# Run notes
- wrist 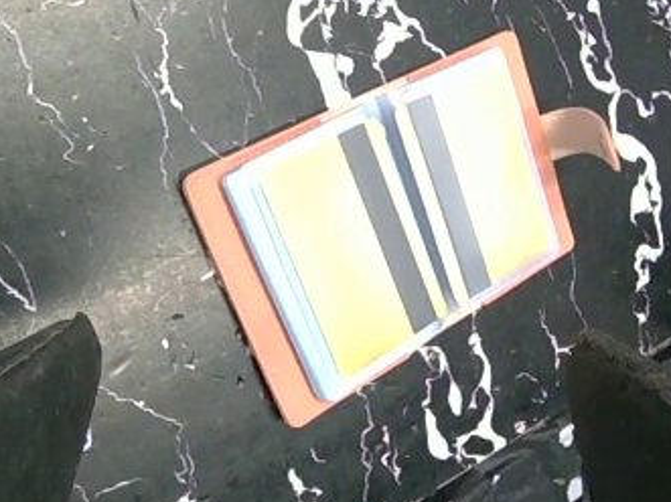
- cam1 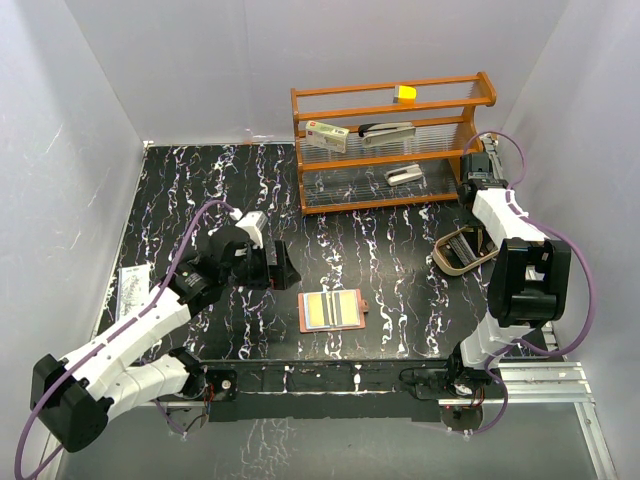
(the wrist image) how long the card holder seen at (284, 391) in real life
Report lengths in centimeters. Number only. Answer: 16.6
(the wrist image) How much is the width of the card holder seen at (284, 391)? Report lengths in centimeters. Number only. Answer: 10.1
